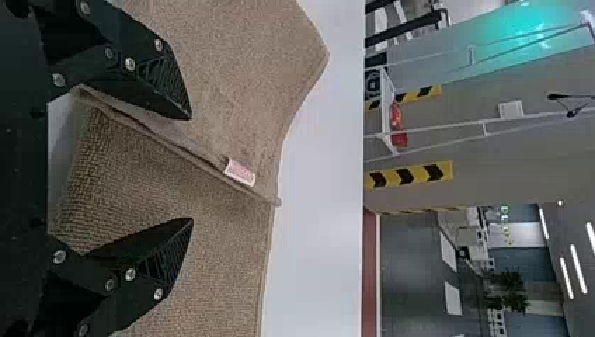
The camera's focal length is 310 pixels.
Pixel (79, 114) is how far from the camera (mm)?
175 mm
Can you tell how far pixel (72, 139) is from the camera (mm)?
171 mm
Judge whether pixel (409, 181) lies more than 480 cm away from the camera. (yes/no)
no
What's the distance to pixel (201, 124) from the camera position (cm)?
23.3 cm
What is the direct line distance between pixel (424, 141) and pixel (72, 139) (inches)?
83.4 in
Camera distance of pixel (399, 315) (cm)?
329.5 cm
